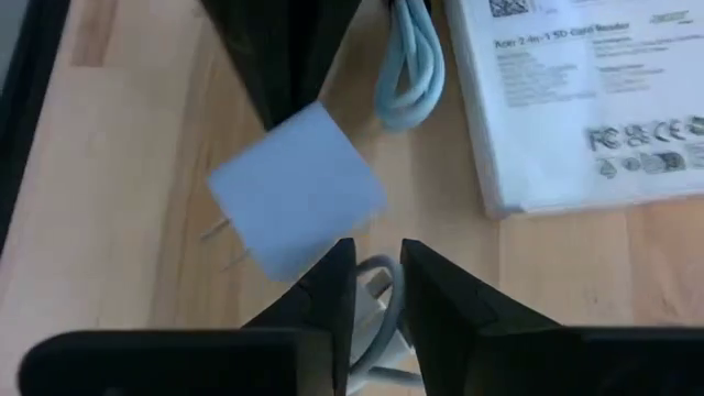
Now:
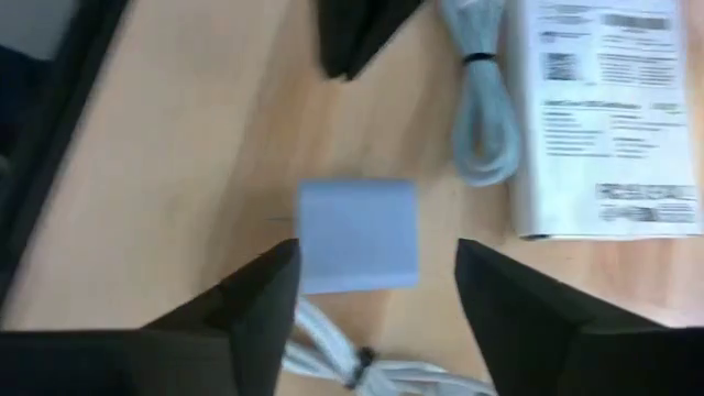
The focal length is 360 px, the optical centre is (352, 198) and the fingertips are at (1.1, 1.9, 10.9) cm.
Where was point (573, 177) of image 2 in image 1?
[547, 129]
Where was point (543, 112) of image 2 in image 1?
[496, 56]
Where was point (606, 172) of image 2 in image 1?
[594, 114]
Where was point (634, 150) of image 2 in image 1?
[631, 80]
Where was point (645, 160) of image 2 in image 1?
[653, 92]
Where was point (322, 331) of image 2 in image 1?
out of view
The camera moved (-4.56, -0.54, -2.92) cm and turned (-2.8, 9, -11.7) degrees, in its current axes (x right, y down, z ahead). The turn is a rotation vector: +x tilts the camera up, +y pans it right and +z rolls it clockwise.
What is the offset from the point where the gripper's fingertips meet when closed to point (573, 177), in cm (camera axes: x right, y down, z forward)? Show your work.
Match in image 1: (547, 129)
Lens distortion: small
Corrected for the turn = (547, 129) rotated by (2.8, -9, 11.7) degrees = (491, 149)
Parallax in x = 491 - 573 = -82 px
Pixels from centre = 491 - 352 = 139 px
Depth = (focal length * move right - pixels from centre * move ahead) / parallax = (360 * (-4.56) - 139 * (-2.92)) / (-82) = (-1641.6 - (-405.88)) / (-82) = -1235.72 / (-82) = 15.1 cm
Right of the camera = (x - centre x) * depth / focal length = (573 - 352) * 15.1 / 360 = 9.3 cm
Down from the camera = (y - centre y) * depth / focal length = (177 - 198) * 15.1 / 360 = -0.9 cm
From the fingertips = (right, down, depth) - fingertips = (9.3, -0.9, 15.1) - (1.1, 1.9, 10.9) = (8.2, -2.8, 4.2) cm
If I closed now, would that point be between the fingertips? no
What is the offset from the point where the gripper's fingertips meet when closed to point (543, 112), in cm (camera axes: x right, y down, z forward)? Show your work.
Match in image 1: (496, 56)
Lens distortion: small
Corrected for the turn = (496, 56) rotated by (2.8, -9, 11.7) degrees = (462, 69)
Parallax in x = 462 - 543 = -81 px
Pixels from centre = 462 - 352 = 110 px
Depth = (focal length * move right - pixels from centre * move ahead) / parallax = (360 * (-4.56) - 110 * (-2.92)) / (-81) = (-1641.6 - (-321.2)) / (-81) = -1320.4 / (-81) = 16.3 cm
Right of the camera ≈ 8.8 cm
Down from the camera ≈ -3.9 cm
From the fingertips = (right, down, depth) - fingertips = (8.8, -3.9, 16.3) - (1.1, 1.9, 10.9) = (7.7, -5.8, 5.4) cm
If I closed now, would that point be between the fingertips? no
